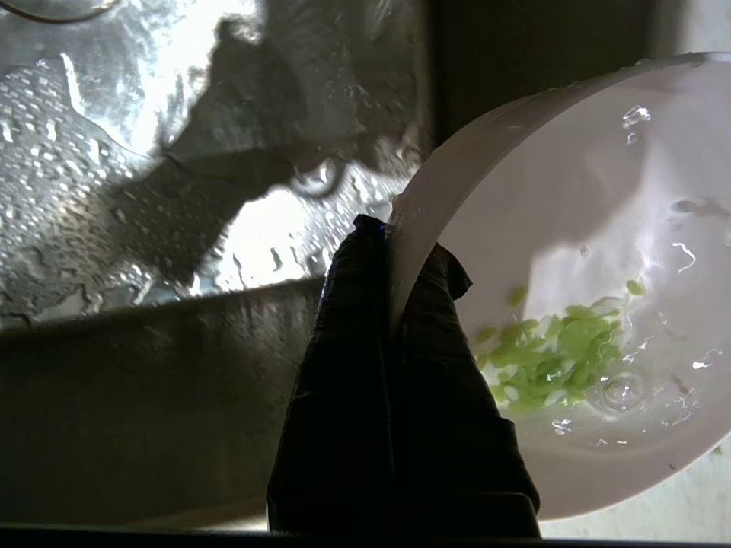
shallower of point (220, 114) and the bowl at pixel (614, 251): bowl at pixel (614, 251)
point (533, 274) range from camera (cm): 16.3
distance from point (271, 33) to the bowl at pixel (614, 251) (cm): 27.6
